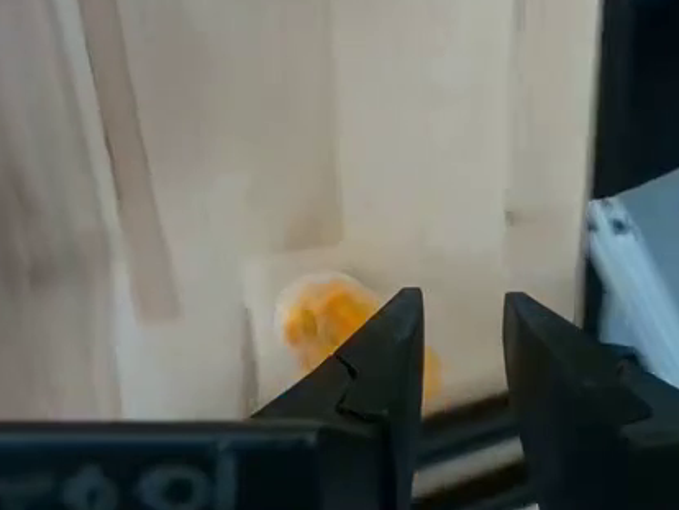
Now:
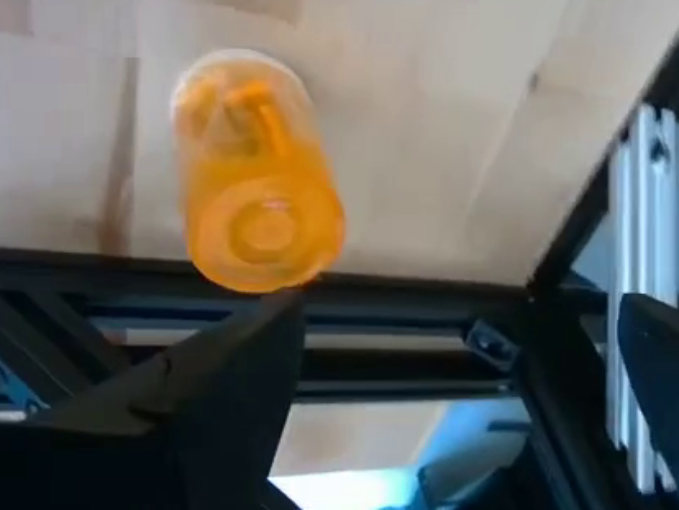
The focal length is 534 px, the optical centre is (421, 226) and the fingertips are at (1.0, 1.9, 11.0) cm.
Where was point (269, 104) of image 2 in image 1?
[344, 304]
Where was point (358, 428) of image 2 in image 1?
out of view
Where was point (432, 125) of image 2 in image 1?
[452, 275]
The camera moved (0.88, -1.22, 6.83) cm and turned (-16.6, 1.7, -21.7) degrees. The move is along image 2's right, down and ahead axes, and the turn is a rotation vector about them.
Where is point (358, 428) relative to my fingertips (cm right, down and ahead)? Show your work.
In image 1: out of view, so can't triangulate
Estimated depth ≈ 31.4 cm
Right of the camera = (x − centre x) × depth / focal length = (358 − 421) × 31.4 / 534 = -3.7 cm
Down from the camera = (y − centre y) × depth / focal length = (428 − 226) × 31.4 / 534 = 11.9 cm
From the fingertips = (right, down, depth) − fingertips = (-3.7, 11.9, 31.4) − (1.0, 1.9, 11.0) = (-4.7, 10.0, 20.4) cm
Would closing now pinch that exact spot? no
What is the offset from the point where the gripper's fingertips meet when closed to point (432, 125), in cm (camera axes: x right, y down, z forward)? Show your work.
In image 1: (452, 275)
Lens distortion: small
With the camera's turn undone = (452, 275) rotated by (16.6, -1.7, 21.7) degrees = (446, 128)
Shift in x = 446 − 432 = 14 px
Pixels from centre = 446 − 421 = 25 px
Depth = (focal length × move right − pixels from centre × move ahead) / shift = (534 × 0.88 − 25 × 6.83) / 14 = (469.92 − 170.75) / 14 = 299.17 / 14 = 21.4 cm
Right of the camera = (x − centre x) × depth / focal length = (432 − 421) × 21.4 / 534 = 0.4 cm
Down from the camera = (y − centre y) × depth / focal length = (125 − 226) × 21.4 / 534 = -4.0 cm
From the fingertips = (right, down, depth) − fingertips = (0.4, -4.0, 21.4) − (1.0, 1.9, 11.0) = (-0.6, -5.9, 10.4) cm
Would closing now pinch that exact spot? no
